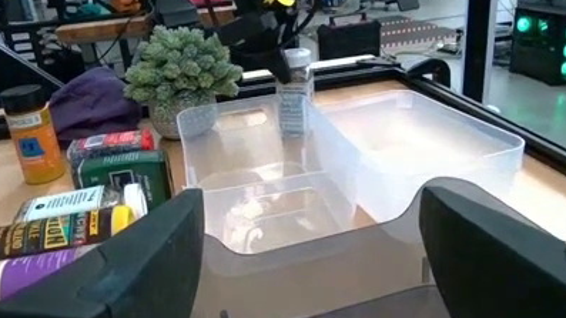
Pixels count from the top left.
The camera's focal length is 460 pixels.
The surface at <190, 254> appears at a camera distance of 0.091 m.
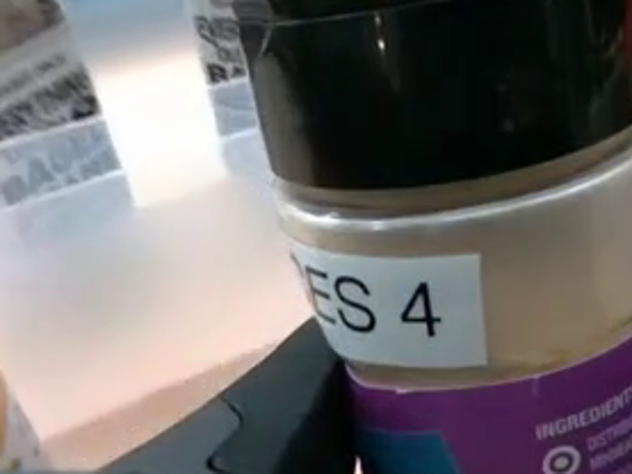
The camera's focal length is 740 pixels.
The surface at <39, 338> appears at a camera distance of 0.176 m.
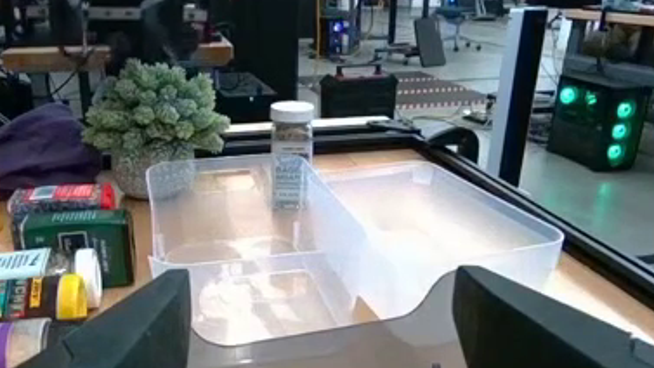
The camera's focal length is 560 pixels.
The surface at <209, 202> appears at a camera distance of 0.540 m.
